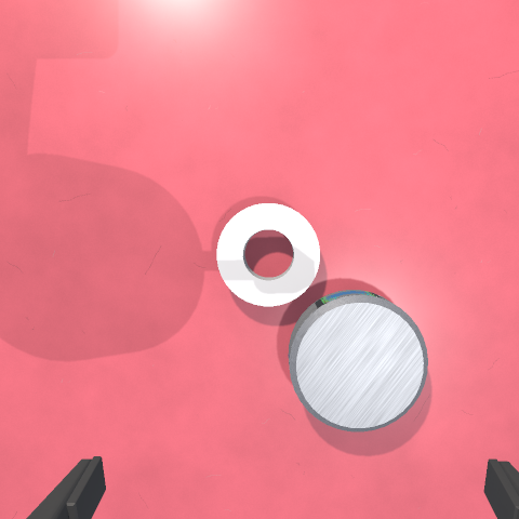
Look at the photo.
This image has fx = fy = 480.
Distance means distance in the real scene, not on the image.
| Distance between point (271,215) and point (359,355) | 10.0 cm |
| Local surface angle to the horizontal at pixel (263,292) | 0 degrees |
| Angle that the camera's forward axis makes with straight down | 4 degrees |
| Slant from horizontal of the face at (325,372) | 0 degrees |
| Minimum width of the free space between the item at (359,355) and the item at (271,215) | 1.1 cm |
